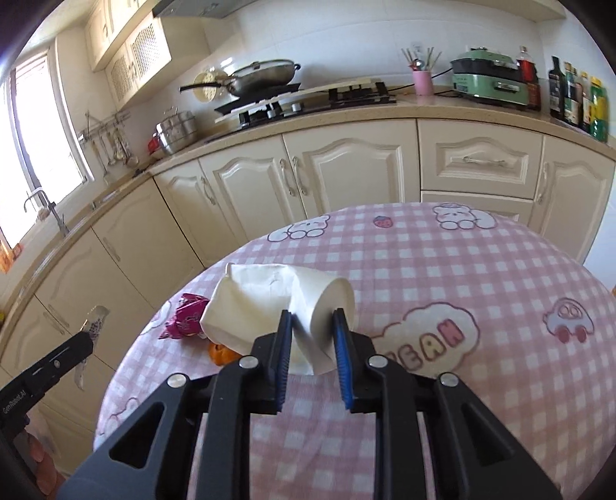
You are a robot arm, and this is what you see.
Is the crumpled white tissue located at [270, 304] further away from the camera than the magenta wrapper located at [185, 317]? (yes/no)

no

The round table located at [443, 269] and the point at [327, 107]: which one is nearer to the camera? Answer in a sentence.

Out of the round table located at [443, 269] and the point at [327, 107], closest to the camera is the round table located at [443, 269].

closer one? the point at [352, 133] / the point at [305, 391]
Answer in a sentence.

Comparing how far the point at [352, 133] and the point at [305, 391] are from the camera, the nearer is the point at [305, 391].

Tell me how far into the scene the point at [363, 344] sits, measured from the camera. (in millimeters) Answer in a sentence.

By my estimate, the point at [363, 344] is 90 millimeters from the camera.

